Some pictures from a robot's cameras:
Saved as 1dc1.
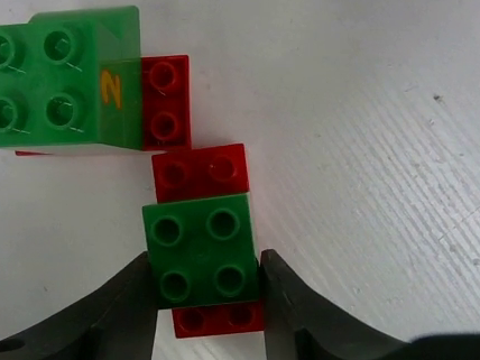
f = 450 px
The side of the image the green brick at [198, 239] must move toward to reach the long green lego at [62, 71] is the left.
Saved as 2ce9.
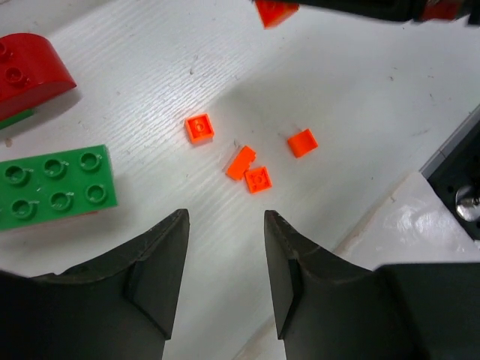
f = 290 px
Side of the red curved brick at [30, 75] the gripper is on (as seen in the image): right
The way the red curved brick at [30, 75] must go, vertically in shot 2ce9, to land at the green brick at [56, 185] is down.
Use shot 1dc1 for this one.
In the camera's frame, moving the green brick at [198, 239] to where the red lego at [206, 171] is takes 0.002 metres to the right, 0.021 metres up and 0.012 metres forward.
